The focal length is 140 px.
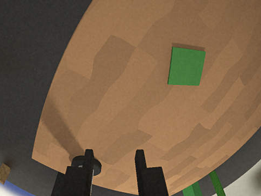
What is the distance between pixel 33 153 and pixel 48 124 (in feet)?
0.58

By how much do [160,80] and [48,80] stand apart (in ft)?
3.23

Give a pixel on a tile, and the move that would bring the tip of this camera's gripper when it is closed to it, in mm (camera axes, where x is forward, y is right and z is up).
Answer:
(186,66), offset (101, 114, 109)

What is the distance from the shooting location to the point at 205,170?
1.444 ft

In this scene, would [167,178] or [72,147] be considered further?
[167,178]

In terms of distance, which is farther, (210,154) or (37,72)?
(37,72)

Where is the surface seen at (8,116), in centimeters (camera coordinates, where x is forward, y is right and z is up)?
(106.7, -136.5, -21.7)

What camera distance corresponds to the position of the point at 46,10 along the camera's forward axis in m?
0.66

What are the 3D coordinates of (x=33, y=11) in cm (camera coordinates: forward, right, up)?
(64.3, -67.3, 63.0)

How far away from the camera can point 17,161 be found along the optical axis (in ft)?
4.99

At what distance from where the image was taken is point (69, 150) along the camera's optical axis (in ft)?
1.05

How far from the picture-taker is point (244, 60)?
8.88 inches

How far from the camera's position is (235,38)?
202mm

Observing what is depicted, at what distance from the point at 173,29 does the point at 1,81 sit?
146.9 cm

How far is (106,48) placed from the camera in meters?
0.20

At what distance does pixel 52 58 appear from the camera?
84.1cm

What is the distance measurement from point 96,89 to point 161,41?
14.2 centimetres
